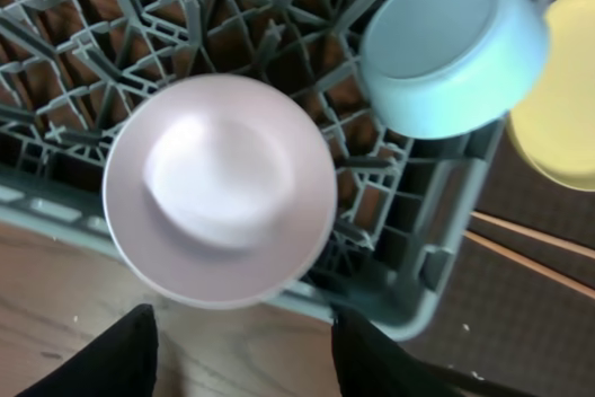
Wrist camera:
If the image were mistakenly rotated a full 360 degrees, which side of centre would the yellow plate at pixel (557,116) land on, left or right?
right

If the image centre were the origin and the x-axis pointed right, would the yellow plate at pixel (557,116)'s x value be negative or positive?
positive

